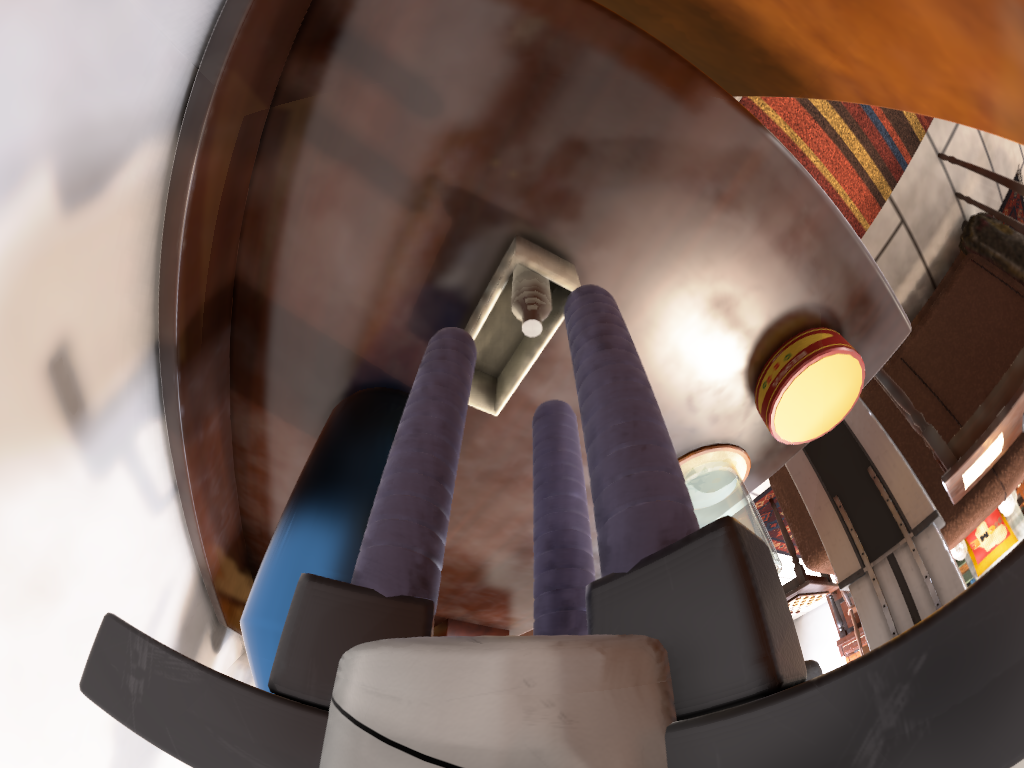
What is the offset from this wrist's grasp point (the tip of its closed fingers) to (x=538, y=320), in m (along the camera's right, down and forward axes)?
(0.003, -0.013, 0.011)

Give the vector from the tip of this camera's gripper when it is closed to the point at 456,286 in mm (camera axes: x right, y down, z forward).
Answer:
(-38, -43, 76)

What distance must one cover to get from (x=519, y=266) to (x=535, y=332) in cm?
5.2

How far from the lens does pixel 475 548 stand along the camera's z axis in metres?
0.393

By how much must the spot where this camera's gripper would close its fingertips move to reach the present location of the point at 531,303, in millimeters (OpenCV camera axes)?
(1, -21, 19)

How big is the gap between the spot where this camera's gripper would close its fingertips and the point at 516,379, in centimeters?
7.2

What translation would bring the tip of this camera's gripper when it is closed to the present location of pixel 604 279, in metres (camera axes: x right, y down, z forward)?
(0.044, -0.046, 0.070)

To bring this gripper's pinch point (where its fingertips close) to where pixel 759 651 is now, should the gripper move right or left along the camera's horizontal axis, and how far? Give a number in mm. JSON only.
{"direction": "right", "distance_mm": 18}

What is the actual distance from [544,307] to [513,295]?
1.6cm

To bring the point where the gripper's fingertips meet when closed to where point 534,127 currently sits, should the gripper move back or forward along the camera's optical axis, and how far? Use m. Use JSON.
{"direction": "forward", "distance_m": 0.022}

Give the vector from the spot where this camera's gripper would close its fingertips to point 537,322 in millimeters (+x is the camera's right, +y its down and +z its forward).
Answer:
(3, -12, 11)

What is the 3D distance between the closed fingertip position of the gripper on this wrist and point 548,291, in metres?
0.043

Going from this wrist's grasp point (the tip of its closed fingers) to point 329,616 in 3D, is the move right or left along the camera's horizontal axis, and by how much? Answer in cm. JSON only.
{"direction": "left", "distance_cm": 3.7}

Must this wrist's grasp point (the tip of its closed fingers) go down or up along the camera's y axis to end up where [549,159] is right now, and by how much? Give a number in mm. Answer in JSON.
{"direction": "up", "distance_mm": 98}

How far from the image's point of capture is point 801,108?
70.6 centimetres

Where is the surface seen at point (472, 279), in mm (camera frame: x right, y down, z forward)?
(-22, -58, 214)

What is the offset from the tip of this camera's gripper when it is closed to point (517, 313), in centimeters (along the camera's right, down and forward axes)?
(-0.5, -1.8, 2.4)

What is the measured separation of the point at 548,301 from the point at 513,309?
0.015 meters

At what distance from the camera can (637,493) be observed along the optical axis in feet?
0.186

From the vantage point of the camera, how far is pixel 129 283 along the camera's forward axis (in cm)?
12.5
